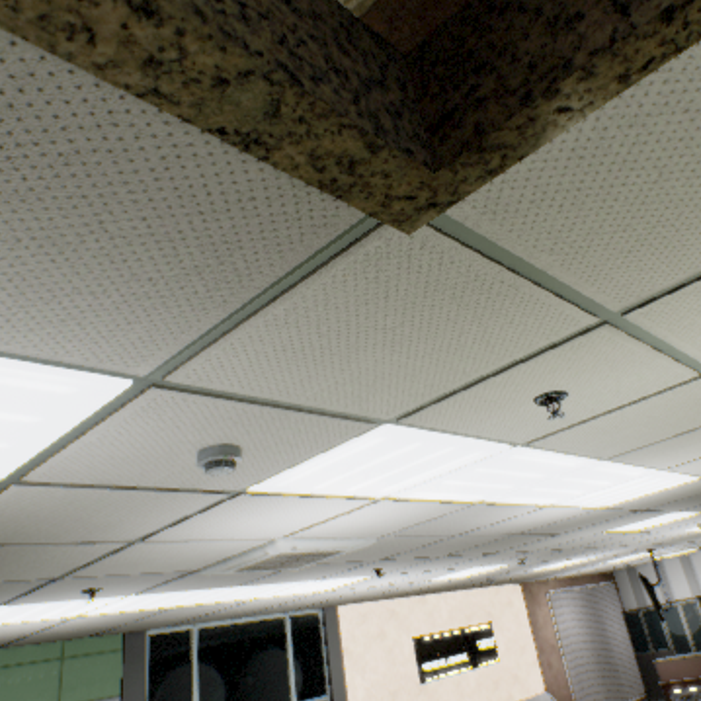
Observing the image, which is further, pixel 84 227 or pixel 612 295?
pixel 612 295

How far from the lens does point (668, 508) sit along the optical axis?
6713 millimetres

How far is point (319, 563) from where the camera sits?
591 cm

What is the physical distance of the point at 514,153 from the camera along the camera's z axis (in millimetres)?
1030

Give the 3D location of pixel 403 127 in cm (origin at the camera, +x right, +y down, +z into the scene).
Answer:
(9, -38, 105)

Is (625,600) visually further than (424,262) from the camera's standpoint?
Yes

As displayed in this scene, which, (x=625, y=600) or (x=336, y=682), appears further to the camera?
(x=625, y=600)

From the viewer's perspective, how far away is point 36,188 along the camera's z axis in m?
1.12

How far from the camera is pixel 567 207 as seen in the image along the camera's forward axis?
4.40 feet

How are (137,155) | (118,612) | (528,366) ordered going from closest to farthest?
1. (137,155)
2. (528,366)
3. (118,612)

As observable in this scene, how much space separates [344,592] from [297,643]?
189cm

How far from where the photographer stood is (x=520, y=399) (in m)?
2.51

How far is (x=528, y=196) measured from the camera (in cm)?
129

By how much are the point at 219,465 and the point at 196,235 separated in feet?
4.46

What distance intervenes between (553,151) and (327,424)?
1521 millimetres

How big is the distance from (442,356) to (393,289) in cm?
49

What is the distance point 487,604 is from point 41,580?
11165mm

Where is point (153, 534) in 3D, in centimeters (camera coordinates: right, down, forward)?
(-107, 101, 372)

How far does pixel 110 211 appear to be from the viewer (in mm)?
1192

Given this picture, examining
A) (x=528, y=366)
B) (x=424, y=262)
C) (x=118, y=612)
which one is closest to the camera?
(x=424, y=262)

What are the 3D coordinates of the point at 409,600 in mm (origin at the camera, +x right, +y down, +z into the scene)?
(1180, 4681, 12078)

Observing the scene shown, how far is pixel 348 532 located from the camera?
466cm

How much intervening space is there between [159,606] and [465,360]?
5727 mm
